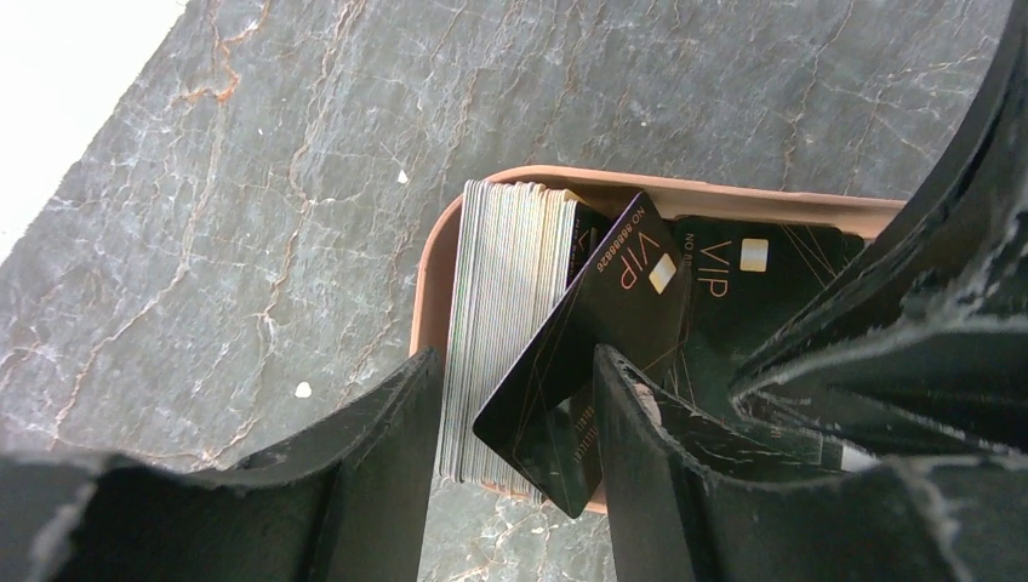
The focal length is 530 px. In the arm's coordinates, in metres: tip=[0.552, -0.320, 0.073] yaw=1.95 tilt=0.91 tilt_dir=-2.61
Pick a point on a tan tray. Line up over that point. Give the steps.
Tan tray: at (683, 197)
Going straight down, the gripper lands at: (515, 358)
Gap right in the picture ≈ 0.049 m
Gap up in the picture ≈ 0.047 m
Picture right, in the arm's axes = (cos(yaw), sin(yaw)) = (cos(1.95), sin(1.95)) = (-0.370, 0.929)
Picture up, in the arm's axes = (-sin(yaw), cos(yaw)) = (-0.929, -0.370)
Move = gap right · picture right + gap up · picture up = 0.049 · (-0.370, 0.929) + 0.047 · (-0.929, -0.370) = (-0.062, 0.028) m
Goal = tip + move = (0.552, -0.320) + (-0.062, 0.028) = (0.490, -0.292) m
Distance to move = √((-0.062)² + 0.028²) = 0.068 m
Already lined up (within 0.02 m)? 0.068 ≥ 0.02, so no
